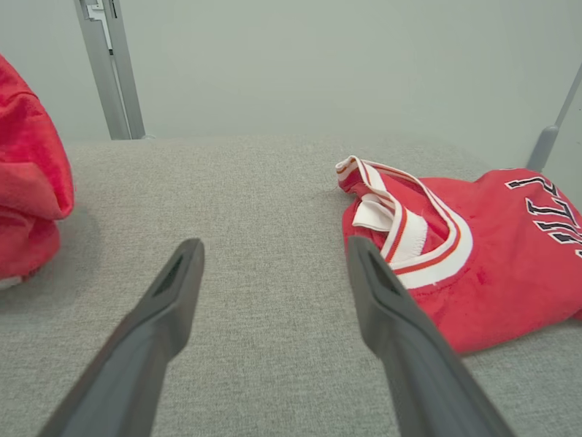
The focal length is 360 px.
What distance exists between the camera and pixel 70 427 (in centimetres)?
5.3

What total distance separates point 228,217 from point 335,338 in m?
0.133

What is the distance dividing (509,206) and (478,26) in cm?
62.1

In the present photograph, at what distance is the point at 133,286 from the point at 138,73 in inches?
23.69

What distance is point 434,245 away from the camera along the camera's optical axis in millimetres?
228

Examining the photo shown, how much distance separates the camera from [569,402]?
19.6cm

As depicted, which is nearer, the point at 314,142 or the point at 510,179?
the point at 510,179

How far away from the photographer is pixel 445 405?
6.3 centimetres

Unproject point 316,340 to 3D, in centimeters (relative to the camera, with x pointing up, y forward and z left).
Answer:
(-7.1, 21.0, -1.4)

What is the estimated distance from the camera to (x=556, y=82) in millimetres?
828

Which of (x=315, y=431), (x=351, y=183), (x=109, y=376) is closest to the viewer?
(x=109, y=376)

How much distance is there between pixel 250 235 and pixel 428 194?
14.2 centimetres

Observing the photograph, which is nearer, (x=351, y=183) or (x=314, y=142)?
(x=351, y=183)

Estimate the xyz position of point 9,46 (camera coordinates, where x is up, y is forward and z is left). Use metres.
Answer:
(0.318, 0.605, 0.518)

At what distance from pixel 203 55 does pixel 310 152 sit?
1.363 ft

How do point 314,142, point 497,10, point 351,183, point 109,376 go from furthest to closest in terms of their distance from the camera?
1. point 497,10
2. point 314,142
3. point 351,183
4. point 109,376

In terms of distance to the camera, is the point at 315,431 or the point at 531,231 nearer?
the point at 315,431

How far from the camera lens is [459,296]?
0.216 m

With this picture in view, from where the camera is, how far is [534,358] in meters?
0.214

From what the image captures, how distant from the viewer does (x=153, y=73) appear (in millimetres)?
692

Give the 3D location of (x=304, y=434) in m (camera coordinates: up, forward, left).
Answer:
(-0.104, 0.172, -0.007)

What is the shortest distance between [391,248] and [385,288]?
0.463ft

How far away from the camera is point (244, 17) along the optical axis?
2.168 feet
